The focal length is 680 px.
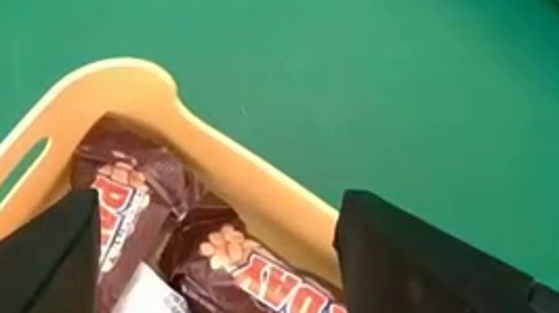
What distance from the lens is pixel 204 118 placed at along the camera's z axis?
0.850 feet

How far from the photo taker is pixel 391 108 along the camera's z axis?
0.275 meters

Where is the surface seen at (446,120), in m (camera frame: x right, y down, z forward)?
(0.061, -0.014, 0.278)

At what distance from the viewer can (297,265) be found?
0.781ft

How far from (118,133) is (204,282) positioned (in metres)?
0.056

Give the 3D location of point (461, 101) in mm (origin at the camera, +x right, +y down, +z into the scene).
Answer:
(68, -22, 281)

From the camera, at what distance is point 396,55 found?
0.281 metres

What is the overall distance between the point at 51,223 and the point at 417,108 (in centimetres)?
20.9

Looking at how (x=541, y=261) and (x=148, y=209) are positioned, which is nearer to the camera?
(x=148, y=209)

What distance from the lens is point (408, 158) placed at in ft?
0.889

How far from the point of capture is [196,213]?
23.0 cm

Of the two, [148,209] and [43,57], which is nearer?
[148,209]

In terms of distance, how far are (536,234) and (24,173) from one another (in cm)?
18.5

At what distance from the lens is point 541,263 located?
0.270 meters

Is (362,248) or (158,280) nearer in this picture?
(362,248)

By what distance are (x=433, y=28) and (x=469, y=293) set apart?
22.6 cm

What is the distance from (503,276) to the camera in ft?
0.265
